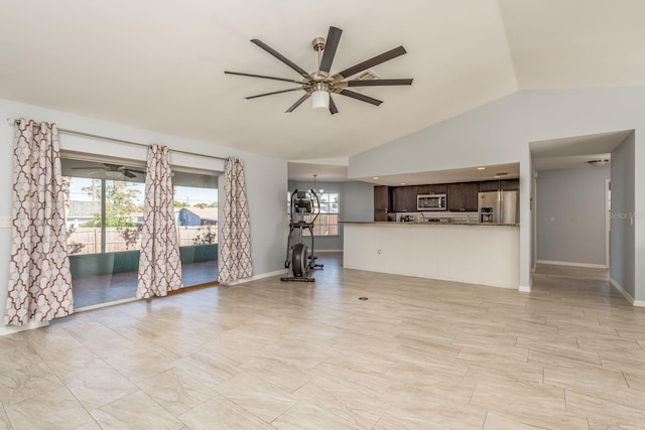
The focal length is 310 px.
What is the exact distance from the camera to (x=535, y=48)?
359 cm

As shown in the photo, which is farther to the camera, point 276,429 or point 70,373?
point 70,373

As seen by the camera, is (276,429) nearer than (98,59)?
Yes

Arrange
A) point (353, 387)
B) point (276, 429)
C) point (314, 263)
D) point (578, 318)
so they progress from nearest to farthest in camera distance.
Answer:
point (276, 429) < point (353, 387) < point (578, 318) < point (314, 263)

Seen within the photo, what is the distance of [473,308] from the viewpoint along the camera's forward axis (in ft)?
13.5

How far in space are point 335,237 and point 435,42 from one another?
773 centimetres

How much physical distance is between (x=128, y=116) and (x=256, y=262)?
3278 mm

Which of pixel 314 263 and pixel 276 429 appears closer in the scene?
pixel 276 429

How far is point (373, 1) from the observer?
2.62m

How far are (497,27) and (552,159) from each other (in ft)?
14.2

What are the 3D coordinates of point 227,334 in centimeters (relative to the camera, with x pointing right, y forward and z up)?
(-98, 324, -124)

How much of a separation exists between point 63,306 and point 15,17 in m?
2.86

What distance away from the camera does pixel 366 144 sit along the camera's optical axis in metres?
6.34

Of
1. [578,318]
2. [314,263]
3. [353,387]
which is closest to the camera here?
[353,387]

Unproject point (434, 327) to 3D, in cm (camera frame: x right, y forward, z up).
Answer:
(123, 343, -123)

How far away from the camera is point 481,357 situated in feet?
8.84

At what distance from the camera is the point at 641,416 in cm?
192

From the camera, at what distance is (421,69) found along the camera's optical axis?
150 inches

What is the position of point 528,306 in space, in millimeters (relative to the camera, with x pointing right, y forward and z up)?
(2751, 4188, -1224)

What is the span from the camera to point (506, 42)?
138 inches

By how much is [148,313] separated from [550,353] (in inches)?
172

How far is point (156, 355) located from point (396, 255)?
4837 mm

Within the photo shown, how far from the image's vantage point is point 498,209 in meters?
6.89
